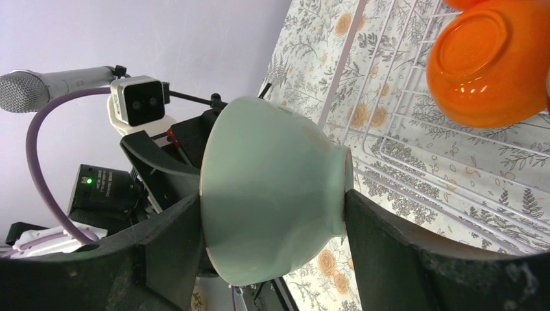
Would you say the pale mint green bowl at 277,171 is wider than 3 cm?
Yes

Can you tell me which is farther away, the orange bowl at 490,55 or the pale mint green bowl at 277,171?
The orange bowl

